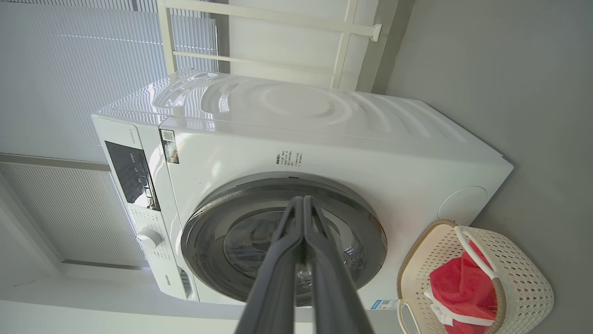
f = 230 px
How far away does pixel column 491, row 158 sit from the point where this was shot?
[a] 0.24 m
[b] 0.43 m
[c] 0.13 m
-> [b] 0.43 m
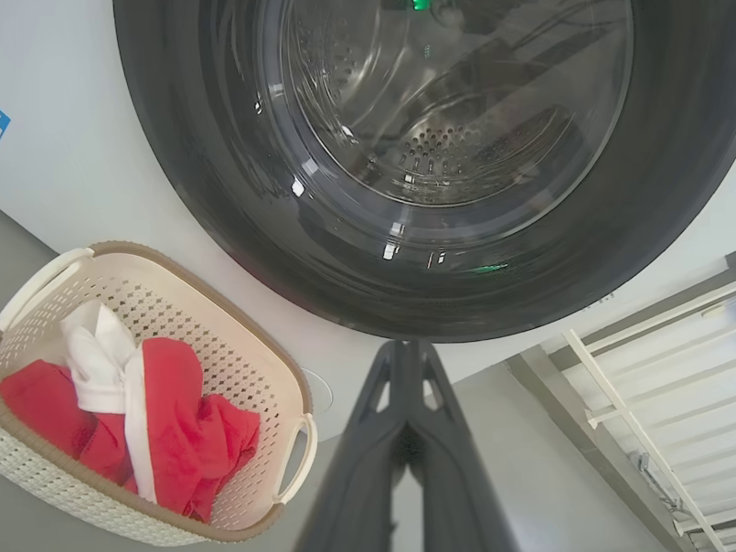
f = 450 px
How far away does pixel column 217, row 508 sit from the point where this was shot?
[a] 0.47 m
[b] 0.13 m
[c] 0.24 m
[d] 0.90 m
-> [a] 0.47 m
